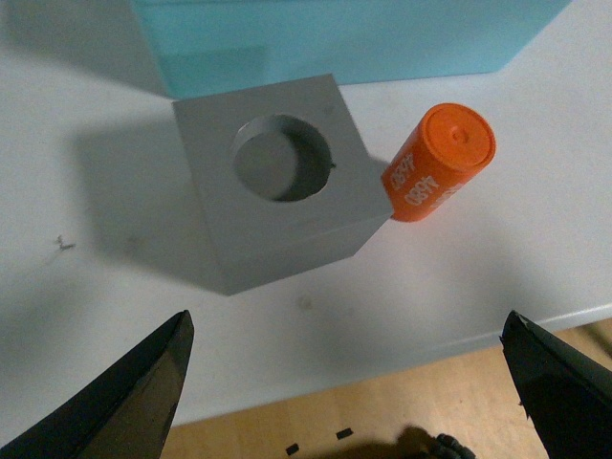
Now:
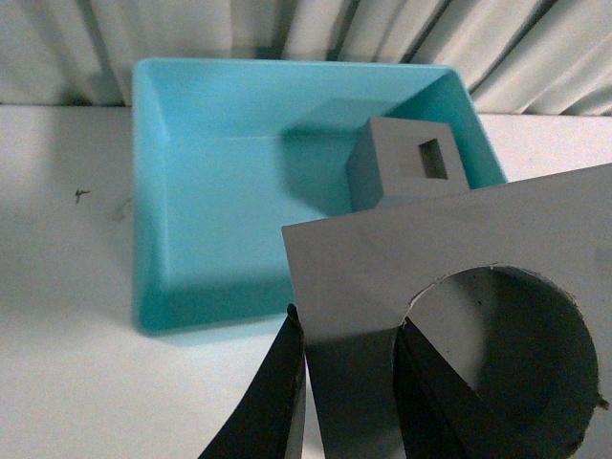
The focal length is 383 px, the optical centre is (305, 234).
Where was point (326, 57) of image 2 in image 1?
out of view
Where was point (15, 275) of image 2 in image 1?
out of view
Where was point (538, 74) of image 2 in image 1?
out of view
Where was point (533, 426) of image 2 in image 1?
moved
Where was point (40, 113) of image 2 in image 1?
out of view
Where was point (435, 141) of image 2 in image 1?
out of view
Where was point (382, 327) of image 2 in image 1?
moved
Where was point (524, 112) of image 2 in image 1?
out of view
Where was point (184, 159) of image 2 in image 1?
out of view
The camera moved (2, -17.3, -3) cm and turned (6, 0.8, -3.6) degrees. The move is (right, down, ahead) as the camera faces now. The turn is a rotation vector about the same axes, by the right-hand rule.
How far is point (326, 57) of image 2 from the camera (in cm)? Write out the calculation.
Same point in image 1: out of view, so can't triangulate
Depth by eye ≈ 39.2 cm
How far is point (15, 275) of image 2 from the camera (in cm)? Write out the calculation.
Same point in image 1: out of view, so can't triangulate
Depth by eye ≈ 32.4 cm
